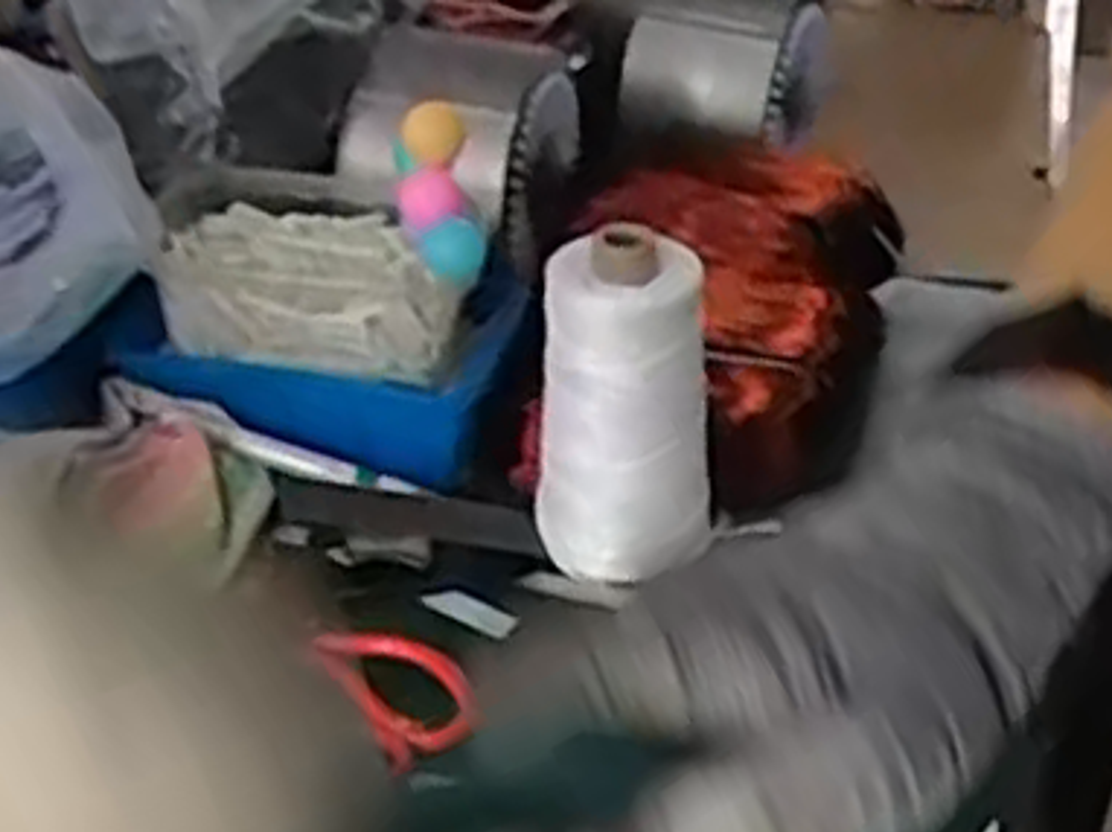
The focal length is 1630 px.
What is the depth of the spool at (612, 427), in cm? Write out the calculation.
Edges: (614, 224), (626, 584)
Physical size ≈ 17.0 cm
Size in pixels = √((626 - 614)² + (584 - 224)²) = 360 px
Distance = focal length × physical size / size in pixels = 1630 × 17.0 / 360 = 77.0 cm
